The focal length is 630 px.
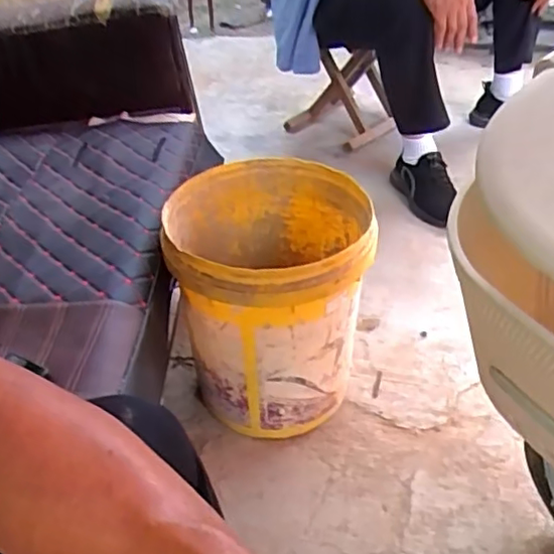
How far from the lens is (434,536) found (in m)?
0.888

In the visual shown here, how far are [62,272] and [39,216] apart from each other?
0.604 ft

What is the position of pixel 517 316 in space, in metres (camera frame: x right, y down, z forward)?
(0.122, 0.020, 0.317)

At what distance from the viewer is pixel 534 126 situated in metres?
0.356

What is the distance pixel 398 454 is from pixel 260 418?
230 mm

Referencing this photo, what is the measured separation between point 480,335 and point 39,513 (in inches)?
10.65

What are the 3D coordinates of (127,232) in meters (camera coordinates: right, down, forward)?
(-0.229, -0.069, 0.957)

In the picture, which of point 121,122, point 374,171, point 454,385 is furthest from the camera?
point 374,171

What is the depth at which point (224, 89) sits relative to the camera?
227.1 cm

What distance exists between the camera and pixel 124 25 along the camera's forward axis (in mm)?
1205

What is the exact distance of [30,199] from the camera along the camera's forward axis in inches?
42.01

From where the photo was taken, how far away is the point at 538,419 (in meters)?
0.376

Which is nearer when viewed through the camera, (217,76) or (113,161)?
(113,161)

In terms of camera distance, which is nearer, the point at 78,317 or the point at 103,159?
the point at 78,317

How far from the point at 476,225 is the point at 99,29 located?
3.578 ft

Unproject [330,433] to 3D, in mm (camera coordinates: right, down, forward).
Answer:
(90, 261, 1036)

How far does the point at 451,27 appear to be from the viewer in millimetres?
1265

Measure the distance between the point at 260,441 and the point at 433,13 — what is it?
888mm

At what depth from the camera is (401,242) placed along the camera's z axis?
1.477 meters

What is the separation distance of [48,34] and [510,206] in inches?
46.39

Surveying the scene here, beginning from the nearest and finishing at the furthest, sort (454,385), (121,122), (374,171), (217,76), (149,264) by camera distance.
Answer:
(149,264) < (454,385) < (121,122) < (374,171) < (217,76)

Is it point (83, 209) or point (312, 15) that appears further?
point (312, 15)

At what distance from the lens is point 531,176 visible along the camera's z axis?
334mm
